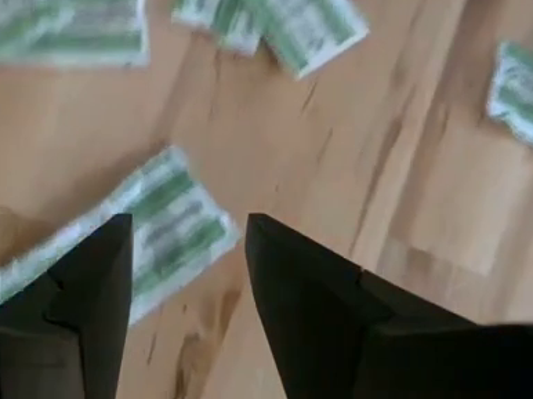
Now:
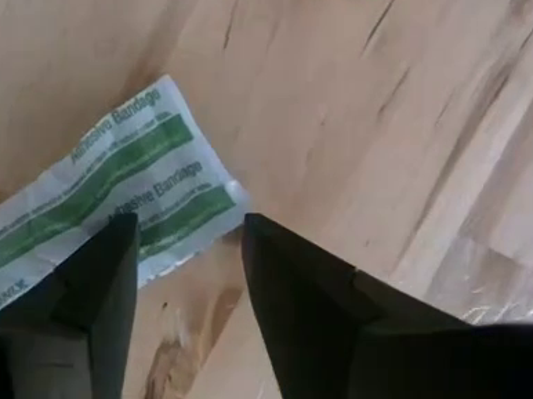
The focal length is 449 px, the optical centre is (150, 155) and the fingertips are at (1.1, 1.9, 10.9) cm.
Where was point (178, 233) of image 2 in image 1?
[191, 253]
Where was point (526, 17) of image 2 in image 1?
[403, 87]
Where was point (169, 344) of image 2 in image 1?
[191, 338]
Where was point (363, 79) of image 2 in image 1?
[303, 136]
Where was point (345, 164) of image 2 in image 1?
[300, 194]
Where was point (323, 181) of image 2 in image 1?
[287, 207]
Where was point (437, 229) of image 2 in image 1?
[372, 234]
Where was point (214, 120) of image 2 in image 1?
[207, 172]
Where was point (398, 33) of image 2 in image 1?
[322, 106]
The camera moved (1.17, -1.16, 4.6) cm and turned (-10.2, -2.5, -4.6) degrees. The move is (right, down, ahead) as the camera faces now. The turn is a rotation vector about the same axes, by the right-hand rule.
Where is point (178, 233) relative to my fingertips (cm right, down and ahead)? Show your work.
Match in image 1: (191, 253)
Lens distortion: small
Without the rotation = (191, 253) rotated by (10.2, 2.5, 4.6) degrees = (205, 176)
Disparity in y = 176 - 233 = -57 px
Pixels from centre = 176 - 155 = 21 px
Depth = (focal length · move down - pixels from centre · move ahead) / disparity = (449 · (-1.16) - 21 · 4.6) / (-57) = (-520.84 - 96.6) / (-57) = -617.44 / (-57) = 10.8 cm
Right of the camera = (x - centre x) · depth / focal length = (178 - 150) · 10.8 / 449 = 0.7 cm
Down from the camera = (y - centre y) · depth / focal length = (233 - 155) · 10.8 / 449 = 1.9 cm
Offset = (right, down, depth) - fingertips = (0.7, 1.9, 10.8) - (1.1, 1.9, 10.9) = (-0.4, 0.0, -0.1) cm
Is that point where the fingertips would close? yes
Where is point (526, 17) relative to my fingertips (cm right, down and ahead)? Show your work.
Match in image 1: (403, 87)
Lens distortion: small
Without the rotation = (403, 87) rotated by (10.2, 2.5, 4.6) degrees = (449, 22)
Disparity in x = 449 - 526 = -77 px
Pixels from centre = 449 - 150 = 299 px
Depth = (focal length · move right - pixels from centre · move ahead) / disparity = (449 · 1.17 - 299 · 4.6) / (-77) = (525.33 - 1375.4) / (-77) = -850.07 / (-77) = 11.0 cm
Right of the camera = (x - centre x) · depth / focal length = (526 - 150) · 11.0 / 449 = 9.2 cm
Down from the camera = (y - centre y) · depth / focal length = (17 - 155) · 11.0 / 449 = -3.4 cm
Offset = (right, down, depth) - fingertips = (9.2, -3.4, 11.0) - (1.1, 1.9, 10.9) = (8.1, -5.3, 0.1) cm
Is that point where the fingertips would close? no
